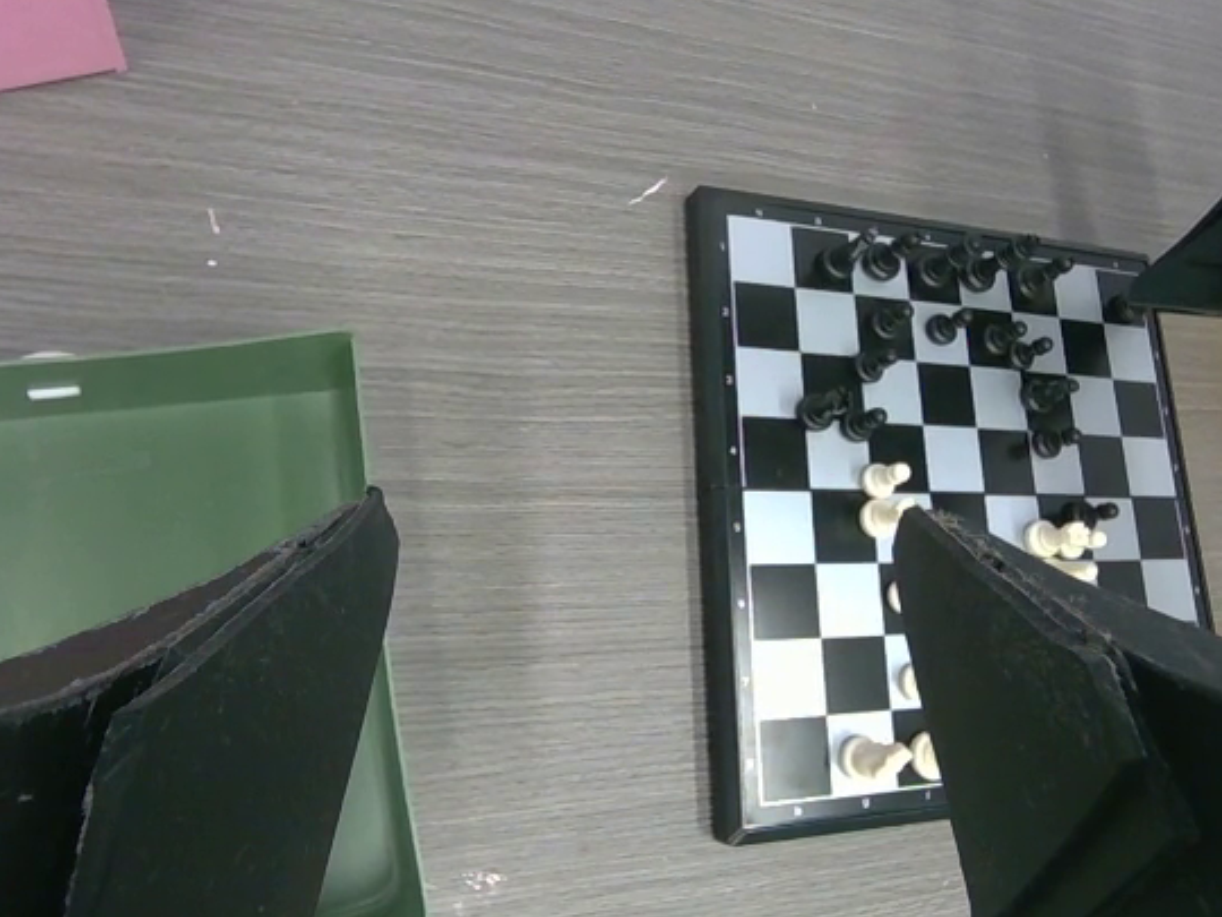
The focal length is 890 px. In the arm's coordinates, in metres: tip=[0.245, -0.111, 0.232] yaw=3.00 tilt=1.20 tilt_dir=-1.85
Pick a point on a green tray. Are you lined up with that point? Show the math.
Green tray: at (148, 465)
Going straight down, the gripper lands at: (462, 626)
Error right in the picture ≈ -0.117 m
Error up in the picture ≈ 0.053 m
Picture right, in the arm's axes = (cos(yaw), sin(yaw)) = (cos(3.00), sin(3.00)) = (-0.990, 0.141)
Picture up, in the arm's axes = (-sin(yaw), cos(yaw)) = (-0.141, -0.990)
Move = error right · picture right + error up · picture up = -0.117 · (-0.990, 0.141) + 0.053 · (-0.141, -0.990) = (0.108, -0.069) m
Goal = tip + move = (0.245, -0.111) + (0.108, -0.069) = (0.353, -0.180) m
Distance to move = √(0.108² + (-0.069)²) = 0.128 m
Lined up (within 0.02 m)? 0.128 ≥ 0.02, so no
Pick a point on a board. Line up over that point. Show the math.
Board: at (713, 555)
Going straight down, the gripper lands at: (462, 626)
Error right in the picture ≈ 0.101 m
Error up in the picture ≈ 0.031 m
Picture right, in the arm's axes = (cos(yaw), sin(yaw)) = (cos(3.00), sin(3.00)) = (-0.990, 0.141)
Picture up, in the arm's axes = (-sin(yaw), cos(yaw)) = (-0.141, -0.990)
Move = error right · picture right + error up · picture up = 0.101 · (-0.990, 0.141) + 0.031 · (-0.141, -0.990) = (-0.104, -0.016) m
Goal = tip + move = (0.245, -0.111) + (-0.104, -0.016) = (0.141, -0.127) m
Distance to move = √((-0.104)² + (-0.016)²) = 0.105 m
Lined up already (within 0.02 m)? 0.105 ≥ 0.02, so no
